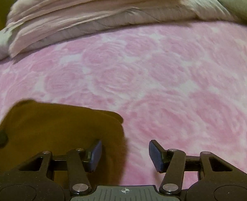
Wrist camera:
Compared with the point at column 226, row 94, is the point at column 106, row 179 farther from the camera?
no
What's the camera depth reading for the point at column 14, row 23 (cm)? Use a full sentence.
The camera is separated from the point at column 14, row 23 by 49.0 centimetres.
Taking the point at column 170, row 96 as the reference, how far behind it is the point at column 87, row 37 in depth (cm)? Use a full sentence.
The depth gap between the point at column 170, row 96 and the farther point at column 87, row 37 is 23.5 centimetres.
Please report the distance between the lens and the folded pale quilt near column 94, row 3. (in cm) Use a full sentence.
Looking through the camera, the folded pale quilt near column 94, row 3 is about 49.5 centimetres away.
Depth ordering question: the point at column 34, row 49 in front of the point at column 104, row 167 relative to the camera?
no
